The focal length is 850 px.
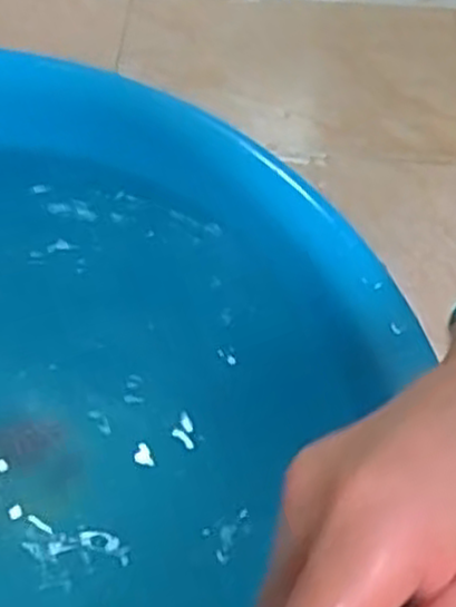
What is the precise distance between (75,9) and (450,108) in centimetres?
34.7

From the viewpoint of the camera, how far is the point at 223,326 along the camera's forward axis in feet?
1.41

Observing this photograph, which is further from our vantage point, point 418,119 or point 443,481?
point 418,119

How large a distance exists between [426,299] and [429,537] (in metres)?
0.39

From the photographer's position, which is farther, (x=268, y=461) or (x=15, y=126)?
(x=15, y=126)

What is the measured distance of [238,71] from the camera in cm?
70.4

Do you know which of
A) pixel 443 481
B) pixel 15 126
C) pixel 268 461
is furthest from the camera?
pixel 15 126

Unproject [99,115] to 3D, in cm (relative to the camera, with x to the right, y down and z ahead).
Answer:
(-6.6, -9.8, 44.1)

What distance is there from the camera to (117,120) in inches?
17.21

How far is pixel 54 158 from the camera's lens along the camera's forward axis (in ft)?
1.50

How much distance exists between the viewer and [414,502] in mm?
193

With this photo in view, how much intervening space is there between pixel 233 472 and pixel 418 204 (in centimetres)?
29.3

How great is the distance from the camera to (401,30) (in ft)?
2.46

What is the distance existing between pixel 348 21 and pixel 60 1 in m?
0.26

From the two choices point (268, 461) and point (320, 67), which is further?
point (320, 67)

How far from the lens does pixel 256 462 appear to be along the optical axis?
0.41m

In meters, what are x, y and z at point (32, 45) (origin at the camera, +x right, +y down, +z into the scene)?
(-0.181, -0.240, 0.786)

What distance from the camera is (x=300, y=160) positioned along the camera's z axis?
2.092ft

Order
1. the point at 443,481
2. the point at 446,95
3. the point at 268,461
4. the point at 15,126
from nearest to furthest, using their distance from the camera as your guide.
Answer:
1. the point at 443,481
2. the point at 268,461
3. the point at 15,126
4. the point at 446,95

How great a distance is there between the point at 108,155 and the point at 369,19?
1.368 feet

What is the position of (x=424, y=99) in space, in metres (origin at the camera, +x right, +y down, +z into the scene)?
(0.163, -0.169, 0.687)

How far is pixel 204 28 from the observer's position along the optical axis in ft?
2.45

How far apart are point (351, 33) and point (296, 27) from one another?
2.03 inches
